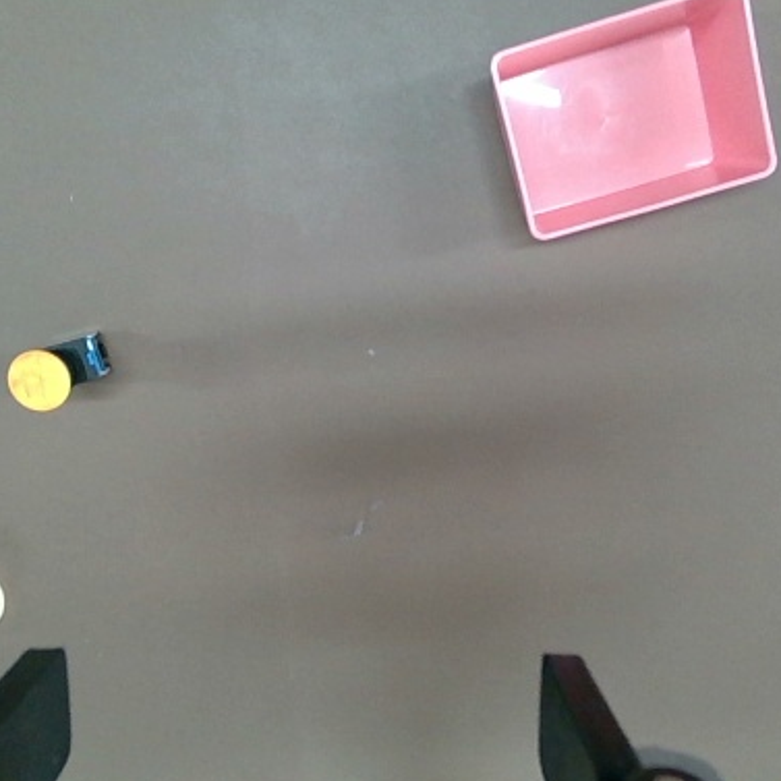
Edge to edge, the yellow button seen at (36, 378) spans 38 mm.
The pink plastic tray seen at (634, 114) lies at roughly 515 mm from the camera.
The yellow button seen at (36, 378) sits 496 mm from the camera.
